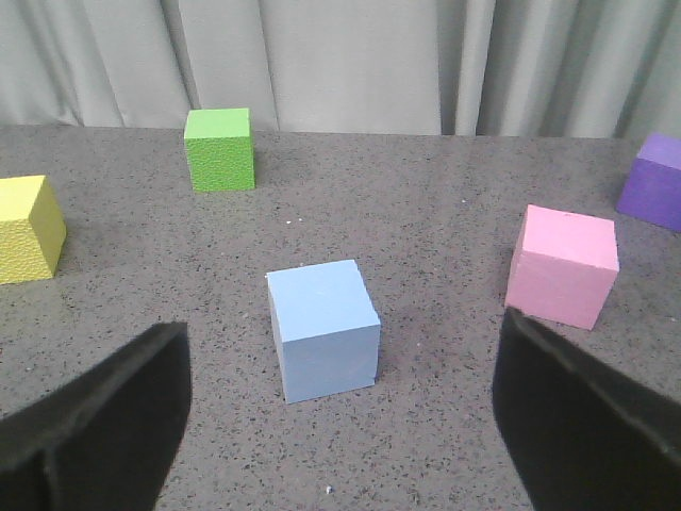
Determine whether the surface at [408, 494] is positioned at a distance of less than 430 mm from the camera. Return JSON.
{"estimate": true}
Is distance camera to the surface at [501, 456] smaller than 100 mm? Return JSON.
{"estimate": false}
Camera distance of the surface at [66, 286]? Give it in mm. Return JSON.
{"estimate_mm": 414}
